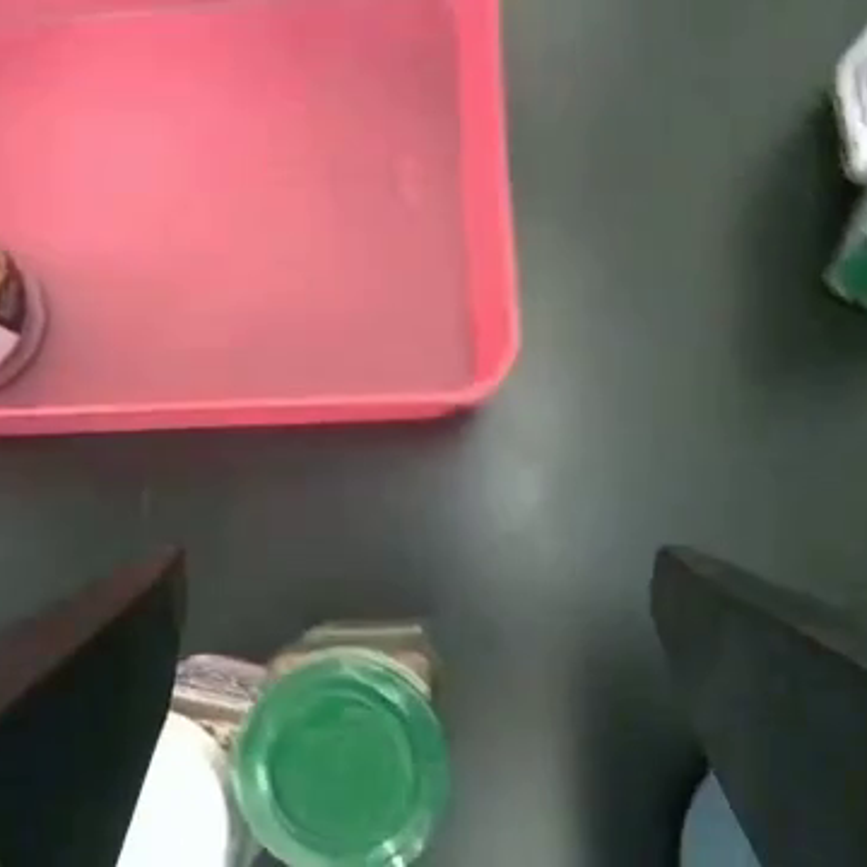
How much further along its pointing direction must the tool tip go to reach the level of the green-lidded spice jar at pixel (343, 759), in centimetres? 3.0 centimetres
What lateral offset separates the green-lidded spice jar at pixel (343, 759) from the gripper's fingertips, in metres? left: 0.012 metres
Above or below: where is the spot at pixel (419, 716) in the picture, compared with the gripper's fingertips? below
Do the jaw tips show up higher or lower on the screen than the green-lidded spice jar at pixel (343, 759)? higher
